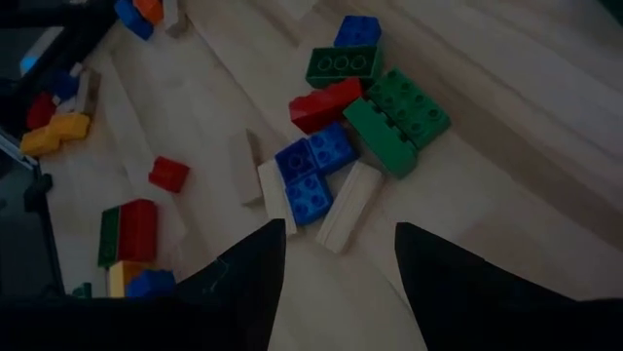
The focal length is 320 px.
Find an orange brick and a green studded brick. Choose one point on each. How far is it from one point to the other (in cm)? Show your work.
Orange brick: at (40, 144), depth ~ 47.1 cm
Green studded brick: at (387, 141), depth ~ 23.2 cm
Gap in the image plane ~ 46.6 cm
Depth gap = 47.1 - 23.2 = 23.9 cm
Straight-line distance = sqrt(gap in the image plane**2 + depth gap**2) = sqrt(46.6**2 + 23.9**2) = 52.4 cm
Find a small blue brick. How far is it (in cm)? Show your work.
Position in the image: (310, 199)
Edge pixels: (301, 179), (317, 218)
Apparent size = sqrt((317 - 301)**2 + (218 - 179)**2) = 42 px
Real size ~ 3.5 cm
Depth = focal length * real size / apparent size = 320 * 3.5 / 42 = 26.7 cm
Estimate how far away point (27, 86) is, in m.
0.546
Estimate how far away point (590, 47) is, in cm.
22.2
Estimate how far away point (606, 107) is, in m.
0.209
